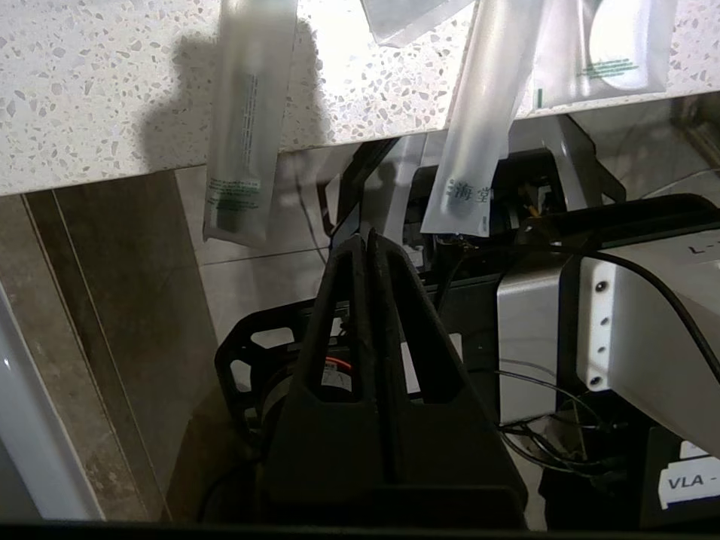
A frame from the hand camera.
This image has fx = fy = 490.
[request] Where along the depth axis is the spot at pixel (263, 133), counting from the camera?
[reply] 25.4 cm.
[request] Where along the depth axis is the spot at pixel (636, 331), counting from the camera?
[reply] 38.9 cm.
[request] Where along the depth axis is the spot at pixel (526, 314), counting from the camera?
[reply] 39.9 cm.
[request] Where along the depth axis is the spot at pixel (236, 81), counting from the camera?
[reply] 24.5 cm.
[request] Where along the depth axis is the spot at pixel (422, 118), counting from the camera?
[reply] 26.7 cm.
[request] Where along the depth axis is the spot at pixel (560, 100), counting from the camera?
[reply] 26.4 cm.
